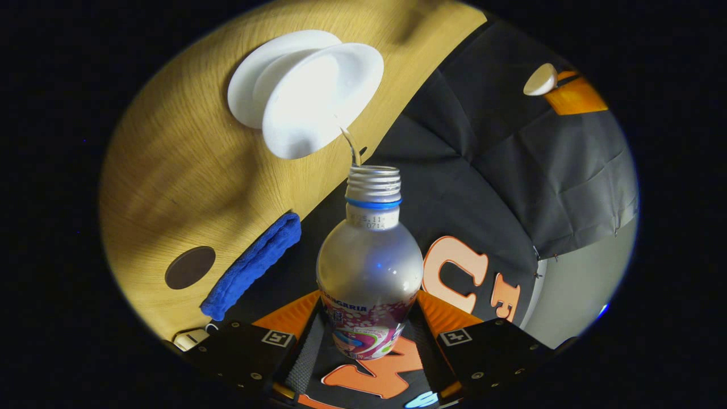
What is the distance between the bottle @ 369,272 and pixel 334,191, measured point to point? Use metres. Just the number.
0.516
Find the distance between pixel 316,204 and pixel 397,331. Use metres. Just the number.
0.475
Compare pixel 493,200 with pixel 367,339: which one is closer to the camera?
pixel 367,339
